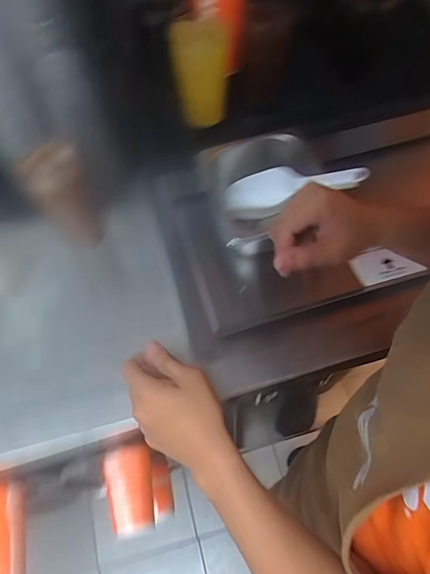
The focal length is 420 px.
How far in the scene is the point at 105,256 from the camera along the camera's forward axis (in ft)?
2.25

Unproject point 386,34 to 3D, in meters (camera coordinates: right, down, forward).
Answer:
(0.262, -0.386, 0.640)

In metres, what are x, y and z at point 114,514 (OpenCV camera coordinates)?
(-0.149, 0.337, 0.619)

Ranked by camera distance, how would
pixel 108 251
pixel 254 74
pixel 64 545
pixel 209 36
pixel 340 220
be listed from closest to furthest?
pixel 340 220 → pixel 209 36 → pixel 254 74 → pixel 108 251 → pixel 64 545

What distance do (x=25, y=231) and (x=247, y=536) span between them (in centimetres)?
53.4

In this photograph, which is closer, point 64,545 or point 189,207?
point 189,207

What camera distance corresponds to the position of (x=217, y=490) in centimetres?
38.2

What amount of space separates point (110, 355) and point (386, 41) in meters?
0.64

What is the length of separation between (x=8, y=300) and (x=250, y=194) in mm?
410

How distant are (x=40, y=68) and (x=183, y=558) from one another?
4.230 ft

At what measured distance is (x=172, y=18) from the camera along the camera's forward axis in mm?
586

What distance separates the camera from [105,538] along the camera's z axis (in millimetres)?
1240

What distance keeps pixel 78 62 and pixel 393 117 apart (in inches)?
19.53

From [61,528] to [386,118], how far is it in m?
1.34

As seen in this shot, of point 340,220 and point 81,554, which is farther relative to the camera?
point 81,554

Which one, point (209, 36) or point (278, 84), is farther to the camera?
point (278, 84)

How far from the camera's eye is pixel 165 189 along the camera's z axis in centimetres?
65.8

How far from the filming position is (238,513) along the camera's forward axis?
0.37 meters

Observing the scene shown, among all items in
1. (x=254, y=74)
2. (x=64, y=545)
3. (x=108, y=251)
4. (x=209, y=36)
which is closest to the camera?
(x=209, y=36)

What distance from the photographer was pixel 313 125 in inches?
26.42

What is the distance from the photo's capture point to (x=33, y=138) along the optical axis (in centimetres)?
62.2

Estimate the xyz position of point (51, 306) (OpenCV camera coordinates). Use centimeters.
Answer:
(-25.8, 3.1, 66.0)

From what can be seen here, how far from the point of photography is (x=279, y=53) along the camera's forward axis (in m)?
0.62
